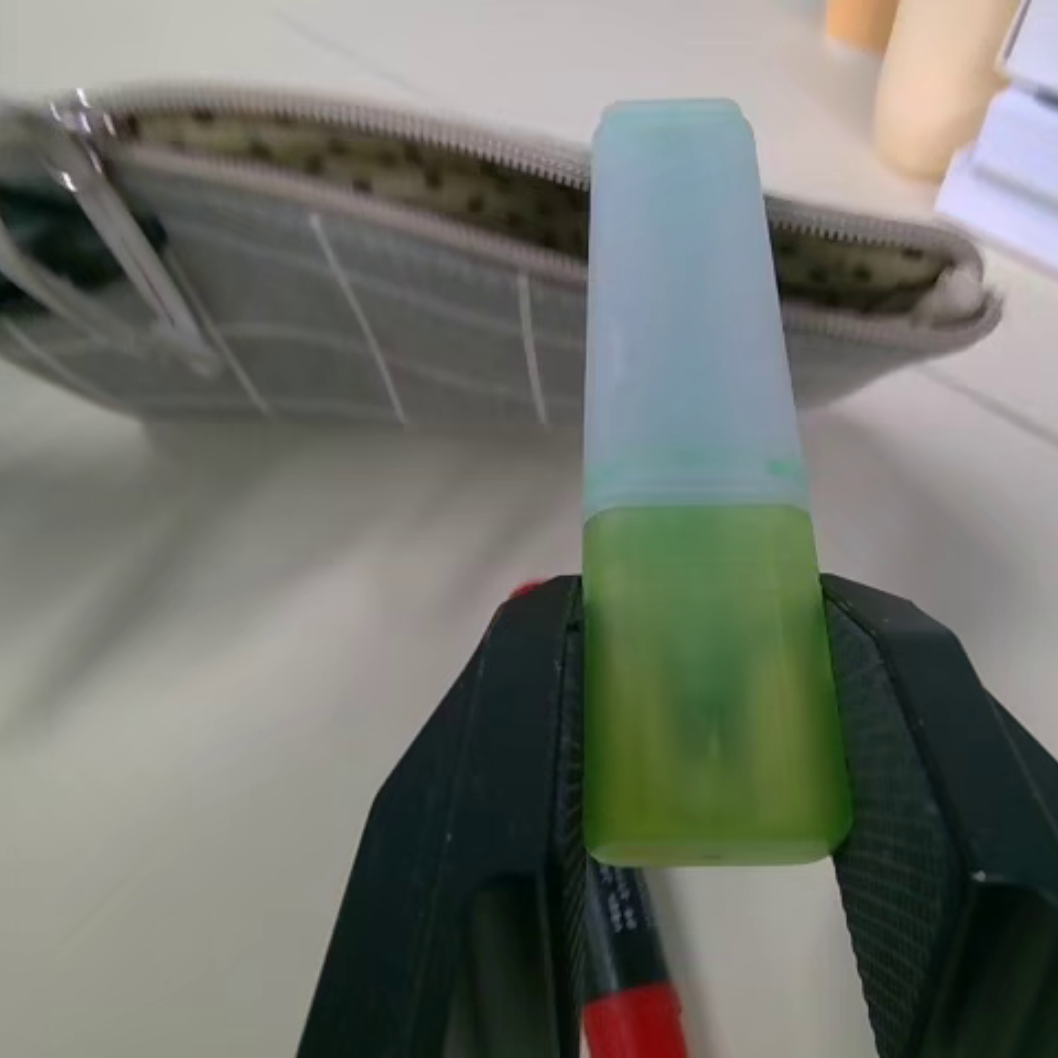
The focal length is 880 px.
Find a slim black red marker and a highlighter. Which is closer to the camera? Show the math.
Slim black red marker: pixel (631, 1001), depth ≈ 15.6 cm
Highlighter: pixel (715, 759), depth ≈ 7.9 cm
Depths: 7.9 < 15.6
Closer to the camera: highlighter
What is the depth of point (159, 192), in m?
0.15
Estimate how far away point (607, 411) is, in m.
0.10
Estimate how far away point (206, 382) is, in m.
0.22
